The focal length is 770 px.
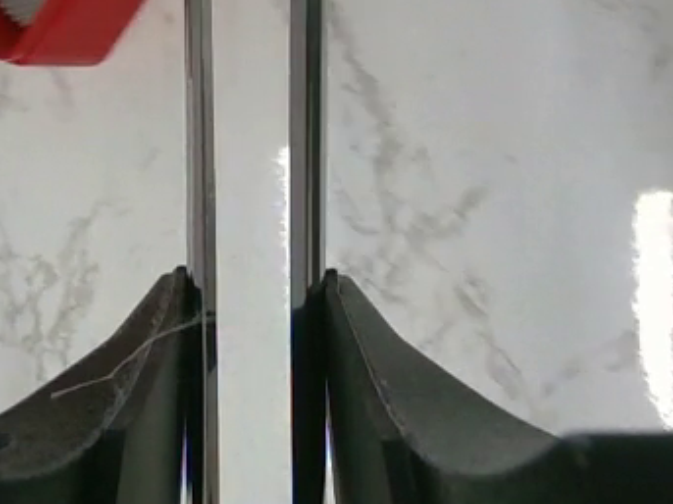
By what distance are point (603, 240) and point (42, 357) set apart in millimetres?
281

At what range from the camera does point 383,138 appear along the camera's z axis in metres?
0.324

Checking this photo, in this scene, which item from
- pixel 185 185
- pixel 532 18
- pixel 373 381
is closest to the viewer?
pixel 373 381

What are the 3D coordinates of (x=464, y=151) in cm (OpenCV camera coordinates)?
(5.1, -4.1, 31.6)

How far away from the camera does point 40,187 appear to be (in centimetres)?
37.7

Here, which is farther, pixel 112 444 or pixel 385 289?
pixel 385 289

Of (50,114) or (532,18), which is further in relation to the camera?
(50,114)

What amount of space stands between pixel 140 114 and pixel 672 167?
0.747 ft

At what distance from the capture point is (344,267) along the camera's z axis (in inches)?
13.42

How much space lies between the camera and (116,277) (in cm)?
37.5

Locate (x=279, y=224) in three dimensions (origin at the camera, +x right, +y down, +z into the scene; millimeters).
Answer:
(-26, -13, 345)

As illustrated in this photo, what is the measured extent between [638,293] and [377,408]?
0.249 m

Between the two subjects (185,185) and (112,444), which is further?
(185,185)

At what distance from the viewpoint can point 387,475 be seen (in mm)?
72

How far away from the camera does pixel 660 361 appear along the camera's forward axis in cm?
31.3

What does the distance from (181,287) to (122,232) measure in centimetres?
24.8

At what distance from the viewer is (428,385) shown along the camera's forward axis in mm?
94

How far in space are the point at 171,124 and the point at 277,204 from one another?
6.3cm

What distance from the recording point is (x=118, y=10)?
325mm

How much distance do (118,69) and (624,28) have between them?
220 mm

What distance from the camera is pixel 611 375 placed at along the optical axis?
0.319 meters

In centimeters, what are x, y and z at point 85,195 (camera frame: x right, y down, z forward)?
(-12.5, -2.8, 37.1)

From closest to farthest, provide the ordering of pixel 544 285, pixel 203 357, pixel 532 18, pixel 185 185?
1. pixel 203 357
2. pixel 532 18
3. pixel 544 285
4. pixel 185 185
